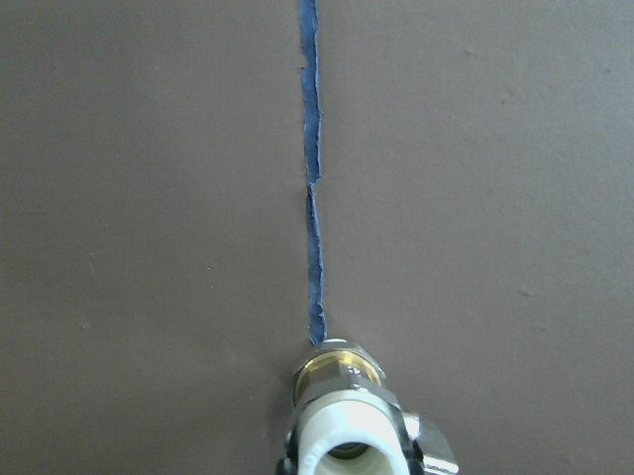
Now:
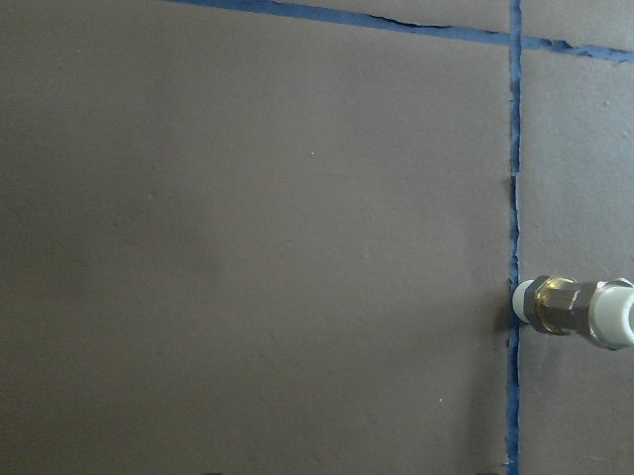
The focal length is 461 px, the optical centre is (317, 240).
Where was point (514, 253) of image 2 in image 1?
[316, 301]
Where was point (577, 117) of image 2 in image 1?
[415, 80]
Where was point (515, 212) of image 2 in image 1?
[315, 240]
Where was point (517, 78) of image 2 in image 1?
[311, 31]
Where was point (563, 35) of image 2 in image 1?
out of view
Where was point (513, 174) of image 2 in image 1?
[310, 183]
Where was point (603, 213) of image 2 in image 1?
[466, 227]
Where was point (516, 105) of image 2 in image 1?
[311, 74]
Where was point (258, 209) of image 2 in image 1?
out of view
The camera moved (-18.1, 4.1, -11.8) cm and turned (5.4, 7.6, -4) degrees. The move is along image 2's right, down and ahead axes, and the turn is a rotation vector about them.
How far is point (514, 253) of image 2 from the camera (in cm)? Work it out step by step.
Match in image 1: (316, 301)
Lens distortion: small
With the camera's turn undone = (316, 301) rotated by (-5.4, -7.6, 4) degrees = (248, 344)
Shift in x = 248 − 514 = -266 px
Pixels from centre = 248 − 317 = -69 px
Depth = (focal length × move right − pixels from centre × move ahead) / shift = (461 × (-18.1) − (-69) × (-11.8)) / (-266) = (-8344.1 − 814.2) / (-266) = -9158.3 / (-266) = 34.4 cm
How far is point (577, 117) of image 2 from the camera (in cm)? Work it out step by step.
Match in image 1: (415, 80)
Lens distortion: small
With the camera's turn undone = (415, 80) rotated by (-5.4, -7.6, 4) degrees = (360, 135)
Shift in x = 360 − 577 = -217 px
Pixels from centre = 360 − 317 = 43 px
Depth = (focal length × move right − pixels from centre × move ahead) / shift = (461 × (-18.1) − 43 × (-11.8)) / (-217) = (-8344.1 − (-507.4)) / (-217) = -7836.7 / (-217) = 36.1 cm
